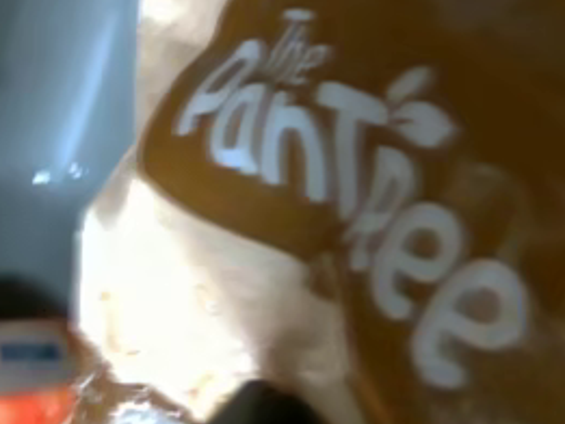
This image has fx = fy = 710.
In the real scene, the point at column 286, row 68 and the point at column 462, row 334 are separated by 4.2 cm, point to point.
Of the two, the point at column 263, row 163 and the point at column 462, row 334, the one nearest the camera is the point at column 462, row 334.
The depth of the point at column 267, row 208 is 8.9 cm.
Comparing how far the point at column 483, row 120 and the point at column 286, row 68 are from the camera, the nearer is the point at column 483, row 120.
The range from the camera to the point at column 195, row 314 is 10.0 cm.
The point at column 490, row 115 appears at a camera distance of 7.2 cm.
